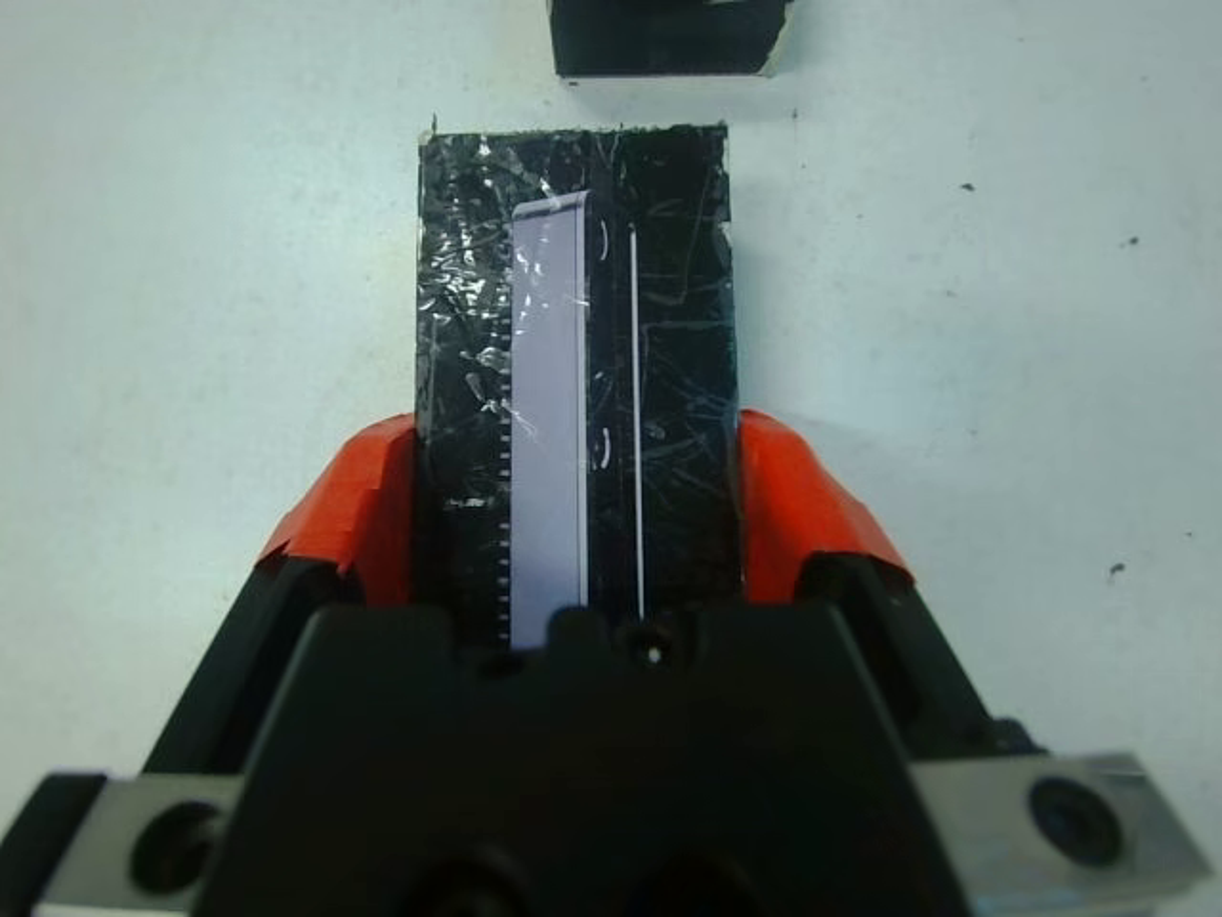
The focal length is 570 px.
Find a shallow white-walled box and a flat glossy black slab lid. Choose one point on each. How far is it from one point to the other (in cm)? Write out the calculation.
Shallow white-walled box: pixel (669, 33), depth ≈ 12.7 cm
Flat glossy black slab lid: pixel (573, 384), depth ≈ 10.7 cm
Gap in the image plane ≈ 8.5 cm
Depth gap = 12.7 - 10.7 = 2.0 cm
Distance = √(gap in the image plane² + depth gap²) = √(8.5² + 2.0²) = 8.7 cm
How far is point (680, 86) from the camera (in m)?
0.142
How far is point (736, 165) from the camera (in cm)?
13.9
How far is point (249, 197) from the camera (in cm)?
15.8
